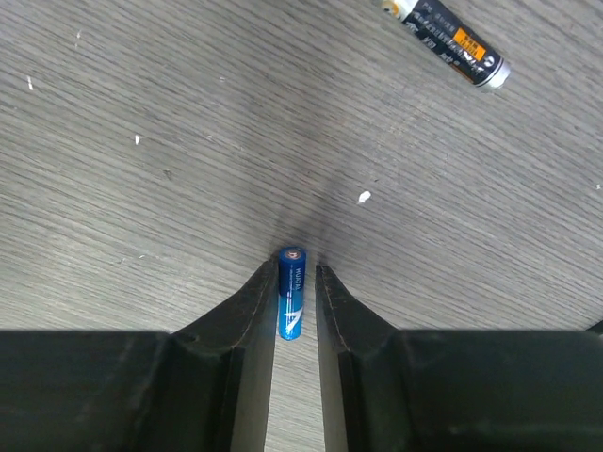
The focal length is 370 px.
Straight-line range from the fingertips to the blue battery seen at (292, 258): 1.2 cm.
